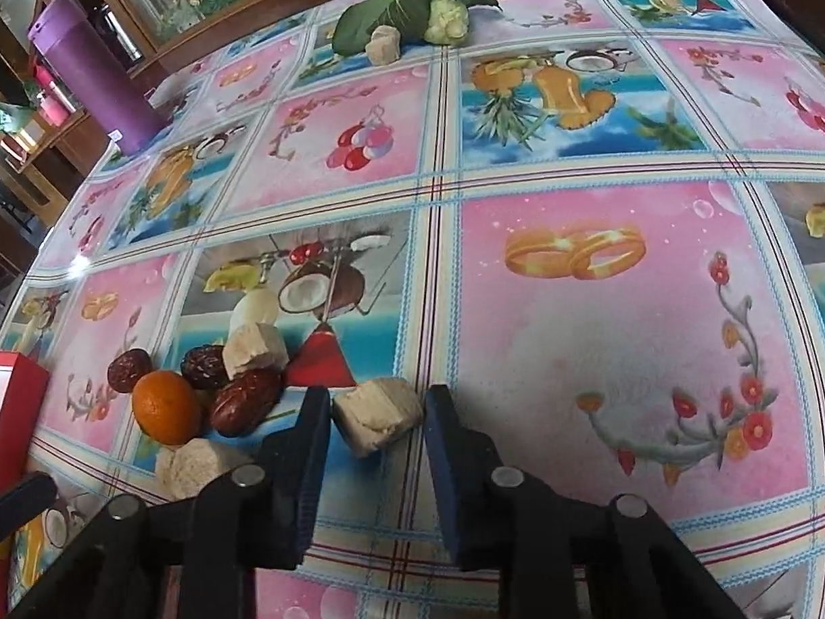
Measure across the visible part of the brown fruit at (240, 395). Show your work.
Actual span ≈ 1.8 cm
Edges: (227, 384), (265, 416)
Apparent span = √((265 − 227)² + (416 − 384)²) = 50 px
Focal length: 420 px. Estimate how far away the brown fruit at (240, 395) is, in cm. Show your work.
Depth = focal length × actual span / apparent span = 420 × 1.8 / 50 = 15.1 cm
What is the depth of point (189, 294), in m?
0.21
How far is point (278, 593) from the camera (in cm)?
10.9
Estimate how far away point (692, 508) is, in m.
0.08
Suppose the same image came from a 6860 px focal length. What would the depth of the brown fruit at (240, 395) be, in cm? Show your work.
Depth = focal length × actual span / apparent span = 6860 × 1.8 / 50 = 247.0 cm
